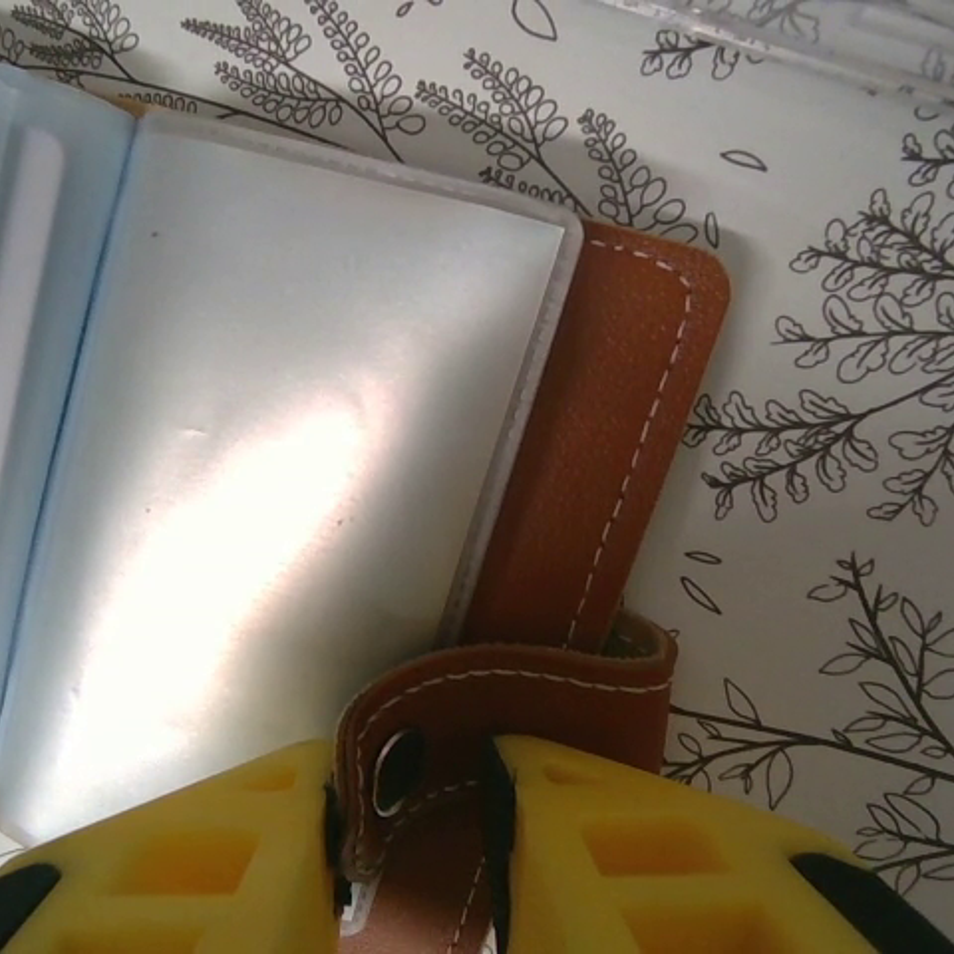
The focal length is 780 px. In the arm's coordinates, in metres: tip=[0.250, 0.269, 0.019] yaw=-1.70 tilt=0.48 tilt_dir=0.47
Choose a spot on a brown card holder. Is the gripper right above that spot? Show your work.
Brown card holder: pixel (553, 664)
Spot straight below the gripper: (421, 772)
Offset right in the image ≈ 0.016 m
Offset up in the image ≈ 0.016 m
Image right, in the arm's axes = (cos(yaw), sin(yaw)) = (cos(-1.70), sin(-1.70)) = (-0.129, -0.992)
Image up, in the arm's axes = (-sin(yaw), cos(yaw)) = (0.992, -0.129)
Move = offset right × image right + offset up × image up = 0.016 × (-0.129, -0.992) + 0.016 × (0.992, -0.129) = (0.014, -0.018) m
Goal = tip + move = (0.250, 0.269) + (0.014, -0.018) = (0.264, 0.251) m
Distance to move = √(0.014² + (-0.018)²) = 0.023 m
Lined up (within 0.02 m)? 0.023 ≥ 0.02, so no
